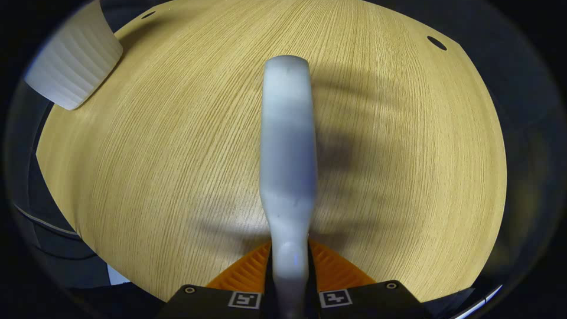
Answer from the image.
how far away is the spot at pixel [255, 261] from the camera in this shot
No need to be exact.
Approximately 10 cm.
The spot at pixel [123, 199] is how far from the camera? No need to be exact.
Approximately 16 cm.
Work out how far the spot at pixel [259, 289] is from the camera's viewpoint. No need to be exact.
Approximately 7 cm.
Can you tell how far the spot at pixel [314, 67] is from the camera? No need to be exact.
Approximately 19 cm.
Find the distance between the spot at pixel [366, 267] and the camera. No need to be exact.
Approximately 14 cm.
